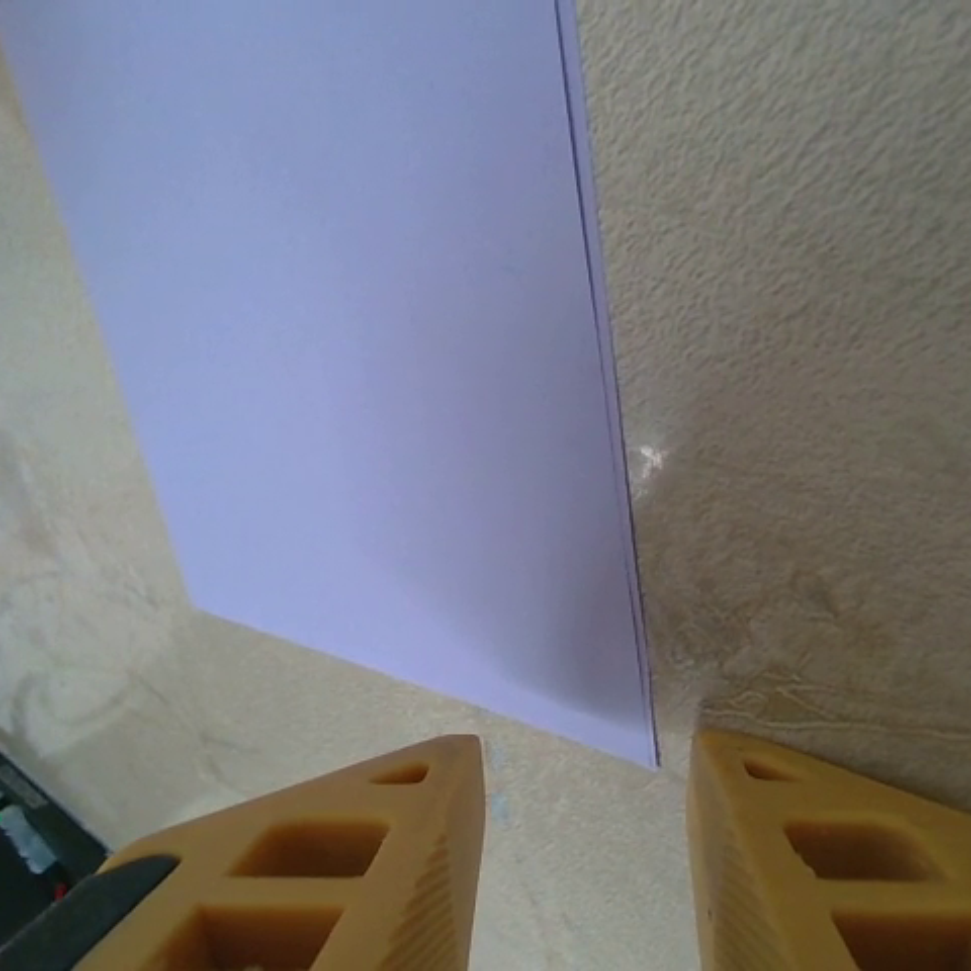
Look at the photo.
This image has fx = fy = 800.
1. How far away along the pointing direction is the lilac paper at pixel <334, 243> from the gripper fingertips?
1.0in
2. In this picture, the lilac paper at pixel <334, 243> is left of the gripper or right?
left
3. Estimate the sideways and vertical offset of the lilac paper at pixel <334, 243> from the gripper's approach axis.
left: 1.2in, up: 2.2in
